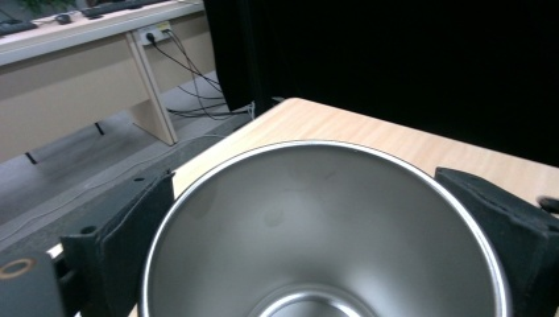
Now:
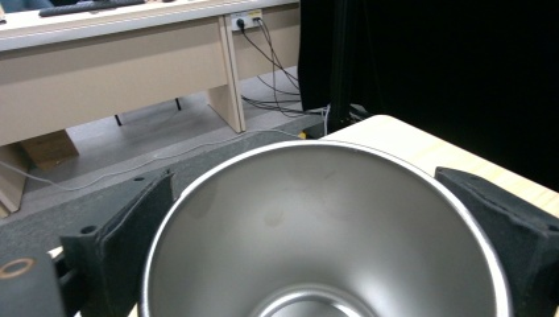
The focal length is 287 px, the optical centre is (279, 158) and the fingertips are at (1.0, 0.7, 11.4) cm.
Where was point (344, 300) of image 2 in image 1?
[250, 175]
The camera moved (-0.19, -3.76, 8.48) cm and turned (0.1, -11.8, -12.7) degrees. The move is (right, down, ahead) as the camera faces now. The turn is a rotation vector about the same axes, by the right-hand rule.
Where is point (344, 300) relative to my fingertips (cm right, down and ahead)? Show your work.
In image 1: (250, 175)
Lens distortion: small
With the camera's turn undone = (250, 175) rotated by (-0.1, 11.8, 12.7) degrees = (306, 175)
Disparity in y = 175 - 300 = -125 px
Pixels from centre = 175 - 158 = 17 px
Depth = (focal length * move down - pixels from centre * move ahead) / disparity = (287 * (-3.76) - 17 * 8.48) / (-125) = (-1079.12 - 144.16) / (-125) = -1223.28 / (-125) = 9.8 cm
Right of the camera = (x - centre x) * depth / focal length = (344 - 279) * 9.8 / 287 = 2.2 cm
Down from the camera = (y - centre y) * depth / focal length = (300 - 158) * 9.8 / 287 = 4.8 cm
Offset = (right, down, depth) - fingertips = (2.2, 4.8, 9.8) - (1.0, 0.7, 11.4) = (1.2, 4.1, -1.6) cm
Between the fingers? no
